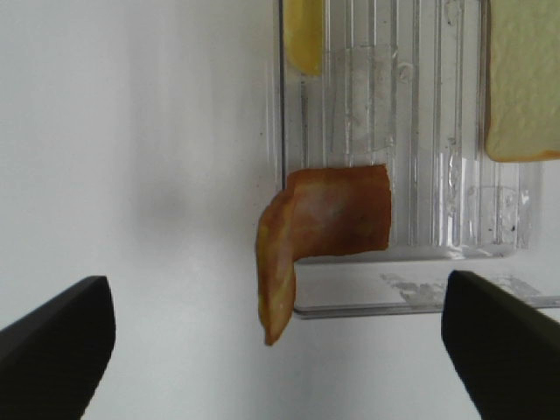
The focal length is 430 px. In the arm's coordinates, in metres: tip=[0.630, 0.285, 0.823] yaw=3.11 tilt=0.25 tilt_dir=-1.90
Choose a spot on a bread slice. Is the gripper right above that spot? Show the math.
Bread slice: pixel (523, 78)
Spot straight below the gripper: (275, 293)
Gap right in the image: about 0.111 m
Gap up in the image: about 0.075 m
Image right, in the arm's axes = (cos(yaw), sin(yaw)) = (cos(3.11), sin(3.11)) = (-1.000, 0.032)
Image up, in the arm's axes = (-sin(yaw), cos(yaw)) = (-0.032, -1.000)
Move = gap right * image right + gap up * image up = 0.111 * (-1.000, 0.032) + 0.075 * (-0.032, -1.000) = (-0.113, -0.071) m
Goal = tip + move = (0.630, 0.285) + (-0.113, -0.071) = (0.517, 0.214) m
Length of the move = sqrt((-0.113)^2 + (-0.071)^2) = 0.133 m
Lined up (within 0.02 m)? 0.133 >= 0.02, so no
